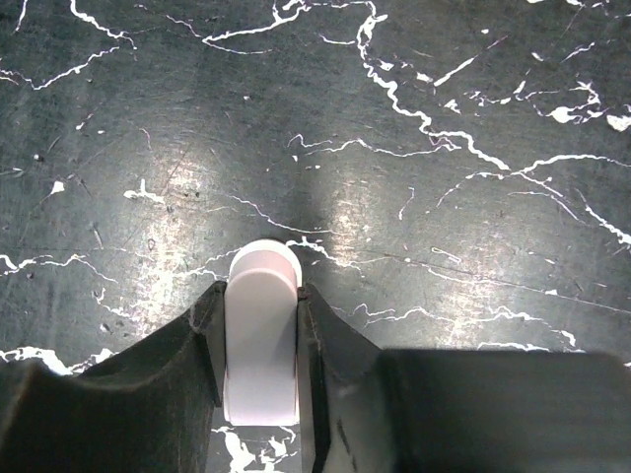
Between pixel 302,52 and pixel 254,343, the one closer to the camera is pixel 254,343.
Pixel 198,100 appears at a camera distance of 16.1 centimetres.
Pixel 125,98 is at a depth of 16.0 centimetres.
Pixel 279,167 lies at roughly 16.5 centimetres from the camera.
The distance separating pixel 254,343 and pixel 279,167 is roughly 7.0 centimetres.
